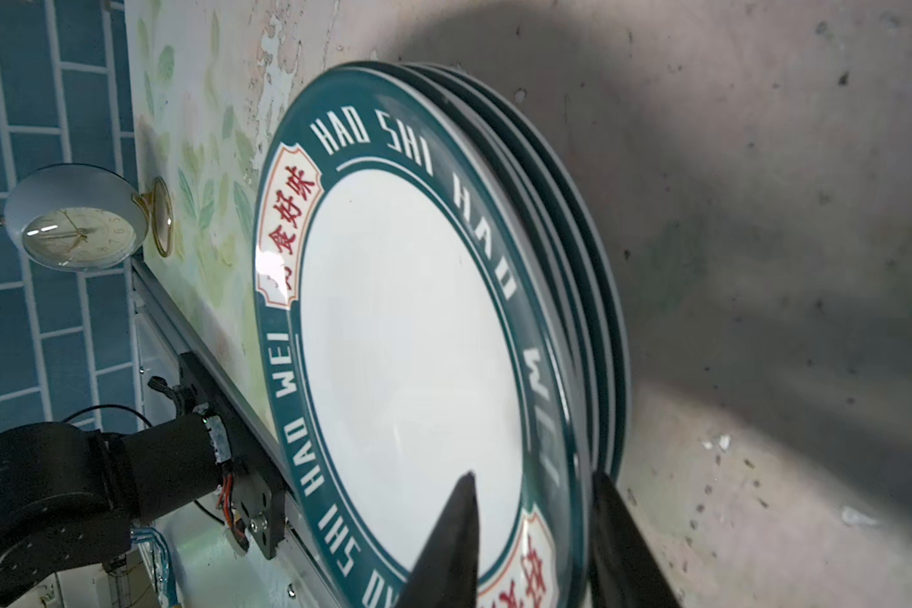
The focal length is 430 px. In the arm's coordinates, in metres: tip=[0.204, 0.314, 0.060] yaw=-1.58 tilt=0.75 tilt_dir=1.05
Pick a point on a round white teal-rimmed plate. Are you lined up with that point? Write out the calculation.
Round white teal-rimmed plate: at (415, 354)
Going straight down, the gripper lands at: (524, 491)
Error right in the image ~ -0.073 m
Error up in the image ~ 0.004 m
Image right, in the arm's axes = (cos(yaw), sin(yaw)) = (cos(-1.58), sin(-1.58)) = (-0.009, -1.000)
Image up, in the arm's axes = (-sin(yaw), cos(yaw)) = (1.000, -0.009)
Move = error right * image right + error up * image up = -0.073 * (-0.009, -1.000) + 0.004 * (1.000, -0.009) = (0.005, 0.073) m
New position = tip + move = (0.204, 0.314) + (0.005, 0.073) = (0.209, 0.387) m
Distance to move = sqrt(0.005**2 + 0.073**2) = 0.073 m
Lined up (within 0.02 m)? 0.073 >= 0.02, so no
